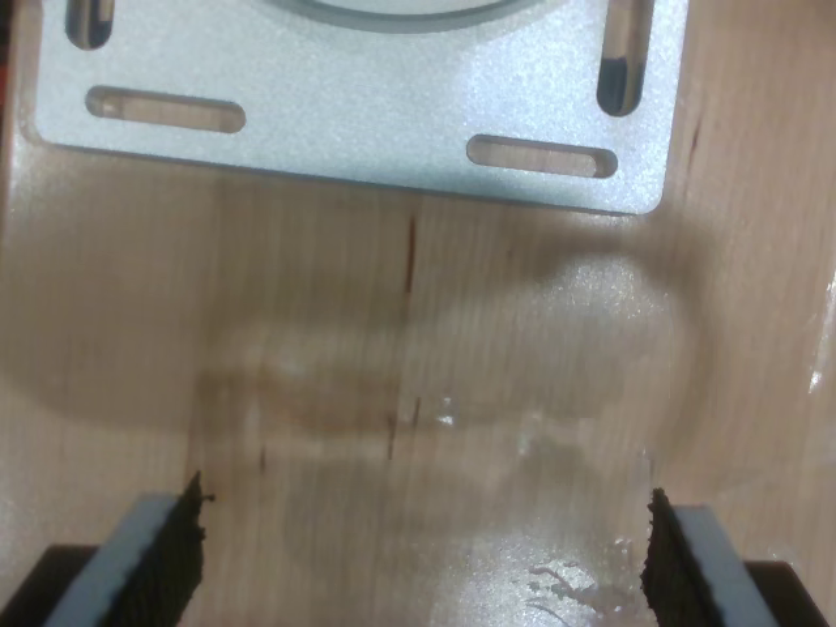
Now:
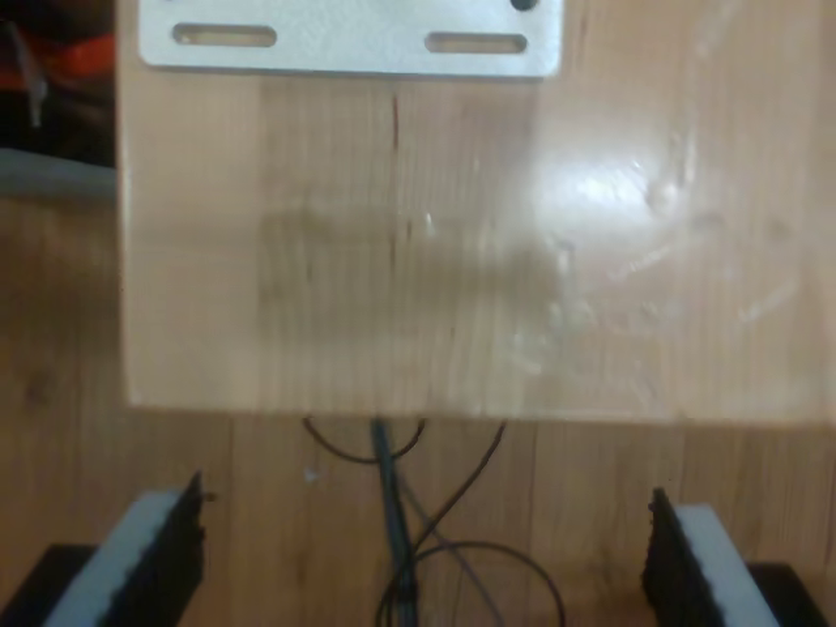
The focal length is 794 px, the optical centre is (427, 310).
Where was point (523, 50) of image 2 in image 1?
[609, 172]
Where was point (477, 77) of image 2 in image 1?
[537, 203]
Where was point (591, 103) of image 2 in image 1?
[697, 254]
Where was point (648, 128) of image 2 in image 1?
[776, 296]
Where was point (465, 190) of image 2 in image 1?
[503, 359]
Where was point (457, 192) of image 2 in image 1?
[491, 362]
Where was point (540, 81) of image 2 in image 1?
[627, 216]
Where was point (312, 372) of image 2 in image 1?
[254, 602]
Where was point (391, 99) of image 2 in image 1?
[407, 223]
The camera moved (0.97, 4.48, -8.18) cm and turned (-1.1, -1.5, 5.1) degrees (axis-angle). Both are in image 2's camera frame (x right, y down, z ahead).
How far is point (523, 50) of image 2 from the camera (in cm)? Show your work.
In image 1: (609, 172)
Lens distortion: small
Without the rotation = (609, 172) rotated by (1.1, 1.5, -5.1) degrees = (618, 139)
Shift in x = 618 - 523 = 95 px
Pixels from centre = 618 - 427 = 191 px
Depth = (focal length · move right - pixels from centre · move ahead) / shift = (794 · 0.97 - 191 · (-8.18)) / 95 = (770.18 - (-1562.38)) / 95 = 2332.56 / 95 = 24.6 cm
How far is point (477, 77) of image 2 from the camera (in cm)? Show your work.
In image 1: (537, 203)
Lens distortion: small
Without the rotation = (537, 203) rotated by (1.1, 1.5, -5.1) degrees = (548, 177)
Shift in y = 177 - 77 = 100 px
Pixels from centre = 177 - 310 = -133 px
Depth = (focal length · move down - pixels from centre · move ahead) / shift = (794 · 4.48 - (-133) · (-8.18)) / 100 = (3557.12 - 1087.94) / 100 = 2469.18 / 100 = 24.7 cm
